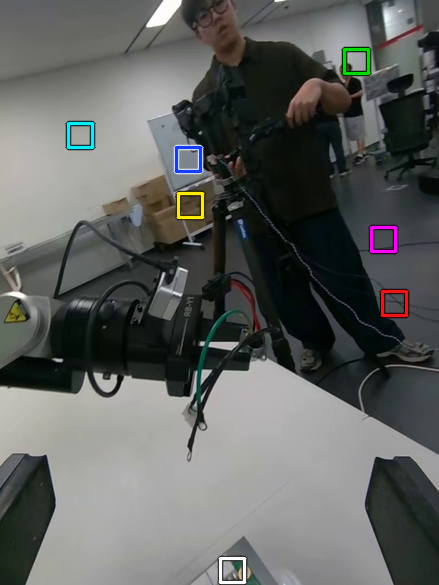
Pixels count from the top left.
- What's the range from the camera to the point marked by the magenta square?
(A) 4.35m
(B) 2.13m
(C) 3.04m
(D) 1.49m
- C
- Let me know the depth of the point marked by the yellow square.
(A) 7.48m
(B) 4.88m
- B
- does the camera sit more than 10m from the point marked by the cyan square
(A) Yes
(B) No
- B
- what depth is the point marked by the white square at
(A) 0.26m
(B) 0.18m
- A
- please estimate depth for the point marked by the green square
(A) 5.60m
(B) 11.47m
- A
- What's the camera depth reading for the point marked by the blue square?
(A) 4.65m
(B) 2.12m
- A
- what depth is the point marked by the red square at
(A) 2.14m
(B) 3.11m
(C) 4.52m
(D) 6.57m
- A
